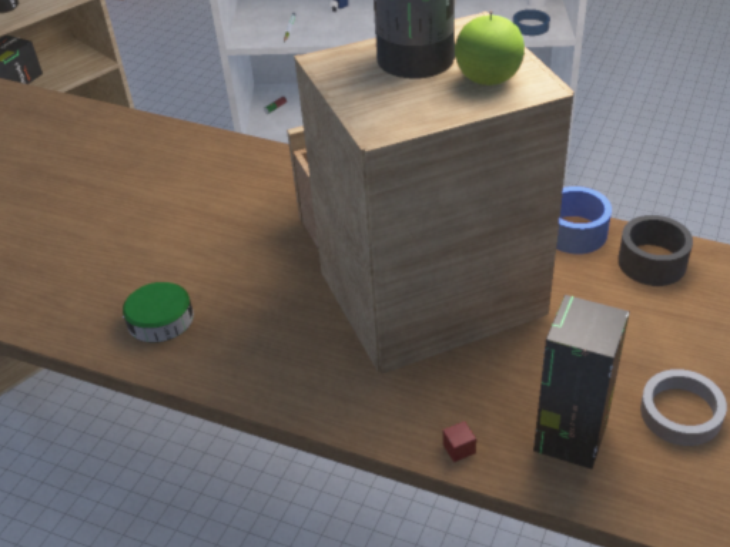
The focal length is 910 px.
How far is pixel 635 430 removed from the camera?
1.045 m

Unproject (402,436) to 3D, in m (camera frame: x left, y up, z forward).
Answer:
(-0.044, -0.191, 1.063)

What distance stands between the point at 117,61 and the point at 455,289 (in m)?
1.209

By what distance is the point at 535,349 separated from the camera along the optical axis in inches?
45.25

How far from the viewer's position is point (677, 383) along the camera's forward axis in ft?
3.546

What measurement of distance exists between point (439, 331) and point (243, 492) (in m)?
0.983

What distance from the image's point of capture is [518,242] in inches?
42.57

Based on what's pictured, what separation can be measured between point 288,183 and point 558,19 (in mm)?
1133

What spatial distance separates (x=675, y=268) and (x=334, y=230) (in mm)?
463

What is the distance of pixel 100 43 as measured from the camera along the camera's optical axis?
2.021m

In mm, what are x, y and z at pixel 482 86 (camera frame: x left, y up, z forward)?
(-128, 203, 988)

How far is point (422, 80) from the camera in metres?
1.002

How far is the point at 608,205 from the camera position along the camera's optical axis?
4.191 ft

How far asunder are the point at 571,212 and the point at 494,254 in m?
0.307

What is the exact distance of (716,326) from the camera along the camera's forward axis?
1.158 m

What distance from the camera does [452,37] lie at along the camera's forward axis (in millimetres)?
1000

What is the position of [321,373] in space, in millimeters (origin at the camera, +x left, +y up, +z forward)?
(53, -125, 1143)
